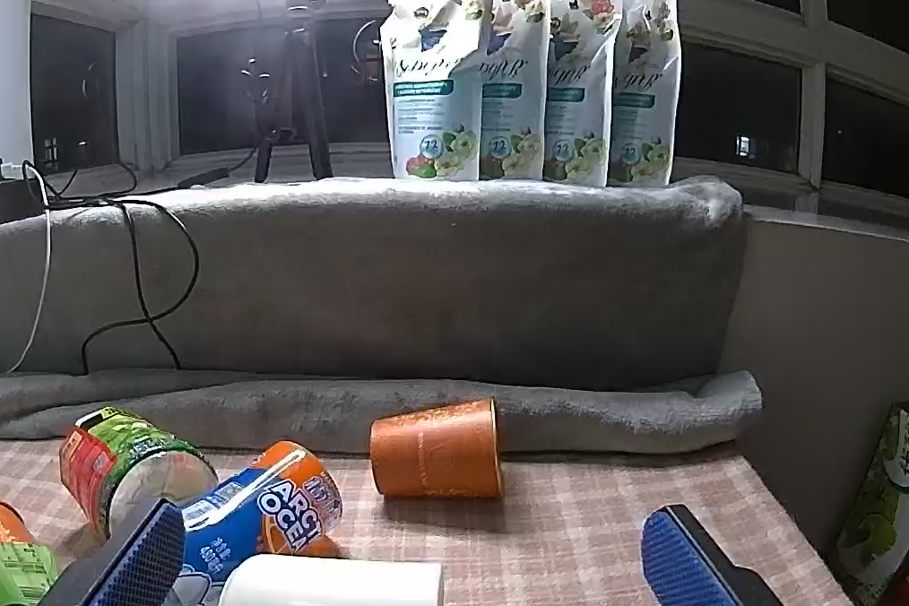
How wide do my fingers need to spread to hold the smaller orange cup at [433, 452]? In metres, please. 0.058 metres
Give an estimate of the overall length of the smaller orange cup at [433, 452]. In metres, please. 0.084 metres
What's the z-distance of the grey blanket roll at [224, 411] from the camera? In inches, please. 16.7 inches
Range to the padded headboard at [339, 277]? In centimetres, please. 43.0 centimetres
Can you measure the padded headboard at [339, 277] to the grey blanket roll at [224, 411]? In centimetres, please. 14.1 centimetres
